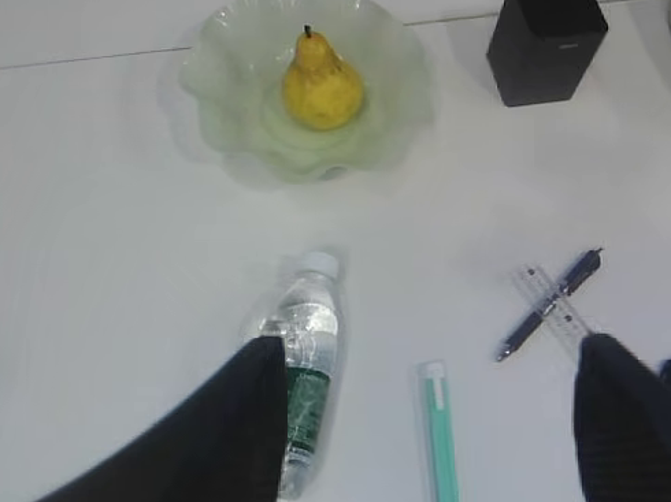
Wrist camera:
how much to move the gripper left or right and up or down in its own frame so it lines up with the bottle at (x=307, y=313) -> Left: 8.9cm, down: 18.4cm.
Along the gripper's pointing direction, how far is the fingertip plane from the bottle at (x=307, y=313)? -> 34.0cm.
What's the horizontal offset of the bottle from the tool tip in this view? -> Left: 8.9cm.
